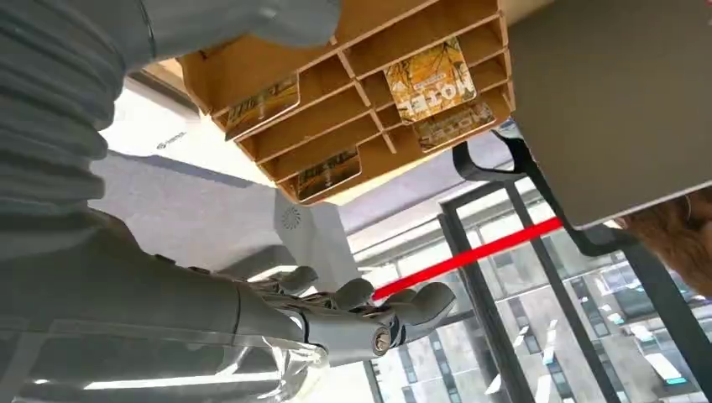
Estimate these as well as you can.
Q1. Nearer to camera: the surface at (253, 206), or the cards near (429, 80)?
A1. cards near (429, 80)

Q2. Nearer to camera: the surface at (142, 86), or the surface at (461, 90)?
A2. surface at (461, 90)

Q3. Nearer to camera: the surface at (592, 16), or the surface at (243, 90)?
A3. surface at (243, 90)

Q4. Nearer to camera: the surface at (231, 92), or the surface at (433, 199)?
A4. surface at (231, 92)

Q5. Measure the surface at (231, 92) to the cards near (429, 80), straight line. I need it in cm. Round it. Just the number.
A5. 14

